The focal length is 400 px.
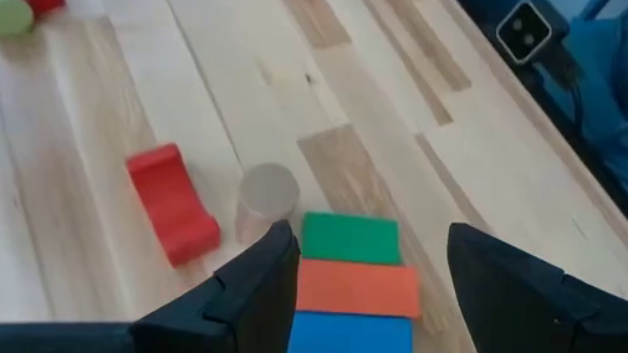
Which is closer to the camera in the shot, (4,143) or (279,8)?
(4,143)

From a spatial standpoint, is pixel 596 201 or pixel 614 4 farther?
pixel 614 4

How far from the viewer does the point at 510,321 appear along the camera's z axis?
0.07m

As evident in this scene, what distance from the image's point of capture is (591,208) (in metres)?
0.32

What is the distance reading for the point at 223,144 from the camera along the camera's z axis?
0.28 metres

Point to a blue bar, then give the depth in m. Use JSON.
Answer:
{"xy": [351, 337], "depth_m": 0.221}

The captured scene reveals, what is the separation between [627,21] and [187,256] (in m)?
0.89

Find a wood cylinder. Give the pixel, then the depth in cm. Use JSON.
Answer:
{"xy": [266, 199], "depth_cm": 19.9}

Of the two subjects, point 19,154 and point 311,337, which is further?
point 19,154

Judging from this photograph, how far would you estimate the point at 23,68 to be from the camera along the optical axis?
27.2cm

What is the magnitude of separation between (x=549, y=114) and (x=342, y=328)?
27.9cm

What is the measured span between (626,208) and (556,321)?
34.8 centimetres

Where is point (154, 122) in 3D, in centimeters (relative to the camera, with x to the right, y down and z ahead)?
(-10.6, -3.6, 27.4)

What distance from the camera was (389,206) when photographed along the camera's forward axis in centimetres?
28.0

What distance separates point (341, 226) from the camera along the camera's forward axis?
0.25 metres

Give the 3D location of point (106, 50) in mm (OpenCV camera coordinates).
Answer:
(-147, -90, 292)

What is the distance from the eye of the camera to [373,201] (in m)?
0.28

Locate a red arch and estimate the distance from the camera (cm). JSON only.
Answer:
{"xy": [170, 200], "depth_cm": 23.8}

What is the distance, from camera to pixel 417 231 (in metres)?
0.28

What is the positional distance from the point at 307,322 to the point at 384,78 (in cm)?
20.8
